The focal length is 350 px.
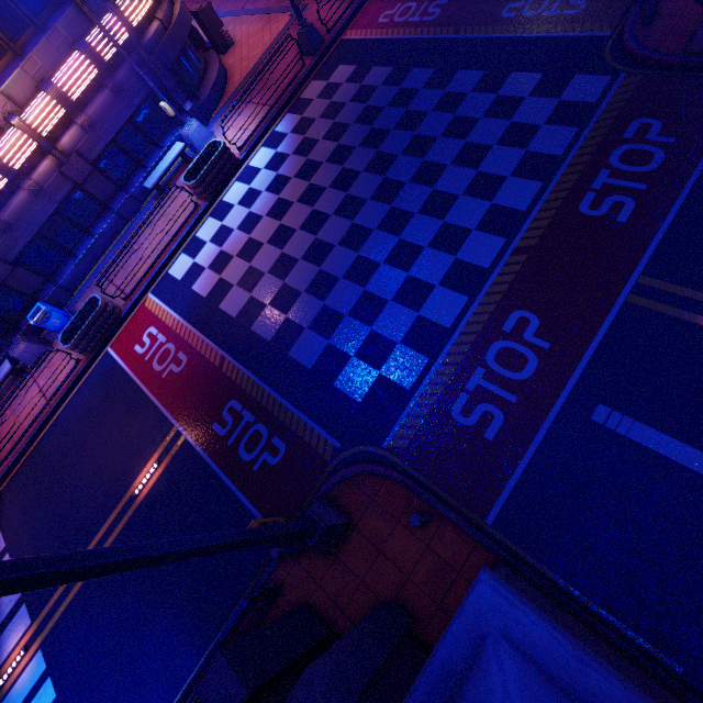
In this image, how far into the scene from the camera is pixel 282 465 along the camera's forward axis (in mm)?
9016

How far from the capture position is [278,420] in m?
9.55

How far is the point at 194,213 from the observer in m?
14.3

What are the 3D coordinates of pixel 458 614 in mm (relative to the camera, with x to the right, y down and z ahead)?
(982, 2413, 3225)

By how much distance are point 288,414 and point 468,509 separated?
494 centimetres

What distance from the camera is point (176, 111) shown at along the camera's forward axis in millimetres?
14625

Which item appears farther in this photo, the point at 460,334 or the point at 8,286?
the point at 8,286

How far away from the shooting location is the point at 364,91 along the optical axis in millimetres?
13227

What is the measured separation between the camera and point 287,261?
1157 cm

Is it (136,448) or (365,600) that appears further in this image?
(136,448)

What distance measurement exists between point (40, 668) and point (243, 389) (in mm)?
9280

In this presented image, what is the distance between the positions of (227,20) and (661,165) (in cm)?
2354

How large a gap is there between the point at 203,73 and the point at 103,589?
821 inches

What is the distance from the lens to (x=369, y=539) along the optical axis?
7.42m

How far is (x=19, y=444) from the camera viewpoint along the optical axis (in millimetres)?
13273

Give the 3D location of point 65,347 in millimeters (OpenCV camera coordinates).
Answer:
(-10487, -141, 12883)

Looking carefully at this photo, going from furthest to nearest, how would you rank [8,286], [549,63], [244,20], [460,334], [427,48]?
[244,20] > [8,286] > [427,48] > [549,63] > [460,334]

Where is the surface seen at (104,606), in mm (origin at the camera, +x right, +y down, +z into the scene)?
(-6687, 6925, 9531)

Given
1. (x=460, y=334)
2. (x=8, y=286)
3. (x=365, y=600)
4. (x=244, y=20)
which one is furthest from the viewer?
(x=244, y=20)

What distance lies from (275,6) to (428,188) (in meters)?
16.6

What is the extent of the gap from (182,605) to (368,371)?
24.2 ft

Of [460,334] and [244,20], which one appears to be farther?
[244,20]

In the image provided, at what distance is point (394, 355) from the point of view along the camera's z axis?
8914mm
